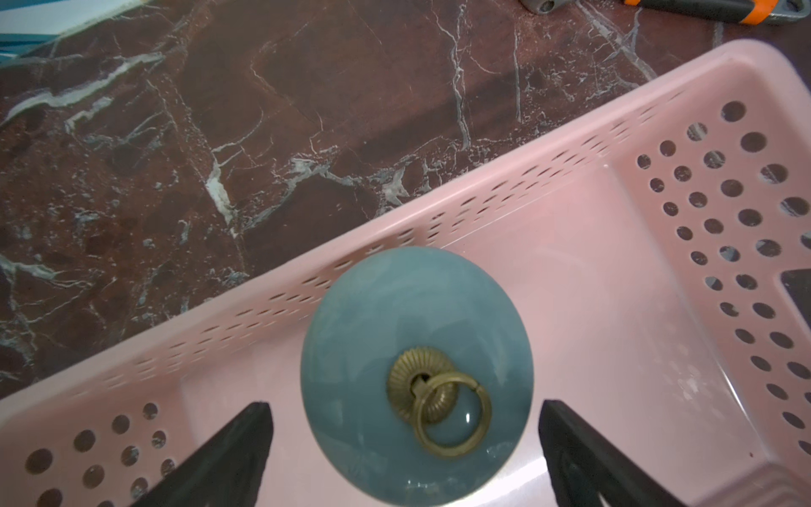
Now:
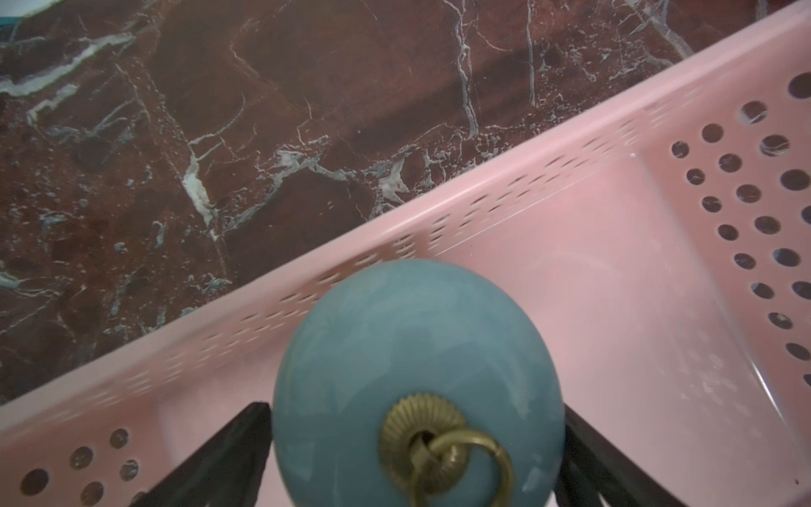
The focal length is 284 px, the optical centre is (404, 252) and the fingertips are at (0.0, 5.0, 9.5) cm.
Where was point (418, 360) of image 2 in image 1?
[418, 323]
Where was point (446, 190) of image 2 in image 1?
[440, 192]
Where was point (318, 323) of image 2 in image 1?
[332, 305]
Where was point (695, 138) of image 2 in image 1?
[654, 152]
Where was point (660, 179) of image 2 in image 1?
[629, 187]
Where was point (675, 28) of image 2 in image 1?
[642, 56]
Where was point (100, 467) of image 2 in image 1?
[135, 434]
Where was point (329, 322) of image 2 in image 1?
[342, 304]
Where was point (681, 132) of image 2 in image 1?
[644, 147]
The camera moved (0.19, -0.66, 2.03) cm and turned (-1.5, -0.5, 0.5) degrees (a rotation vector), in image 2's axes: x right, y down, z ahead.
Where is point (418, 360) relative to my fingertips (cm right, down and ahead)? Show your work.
Same point in image 1: (418, 323)
Lens distortion: small
Without the rotation = (418, 323) rotated by (1.5, 0.5, -0.5) degrees = (421, 315)
Parallax in y = 315 - 360 = -45 px
Pixels from centre = 315 - 252 = 63 px
Depth = (focal length · move down - pixels from centre · move ahead) / parallax = (284 · (-0.66) - 63 · 2.03) / (-45) = (-187.44 - 127.89) / (-45) = -315.33 / (-45) = 7.0 cm
Right of the camera ≈ 0.3 cm
Down from the camera ≈ 2.5 cm
From the fingertips = (right, down, depth) - fingertips = (0.3, 2.5, 7.0) - (0.0, 5.0, 9.5) = (0.3, -2.5, -2.5) cm
Between the fingers? no
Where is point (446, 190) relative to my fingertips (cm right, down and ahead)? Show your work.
Same point in image 1: (440, 192)
Lens distortion: small
Without the rotation = (440, 192) rotated by (1.5, 0.5, -0.5) degrees = (442, 184)
Parallax in y = 184 - 190 = -6 px, too small to triangulate
Depth ≈ 8.6 cm
Right of the camera = (x - centre x) · depth / focal length = (446 - 404) · 8.6 / 284 = 1.3 cm
Down from the camera = (y - centre y) · depth / focal length = (190 - 252) · 8.6 / 284 = -1.9 cm
From the fingertips = (right, down, depth) - fingertips = (1.3, -1.9, 8.6) - (0.0, 5.0, 9.5) = (1.3, -6.9, -0.9) cm
Between the fingers? no
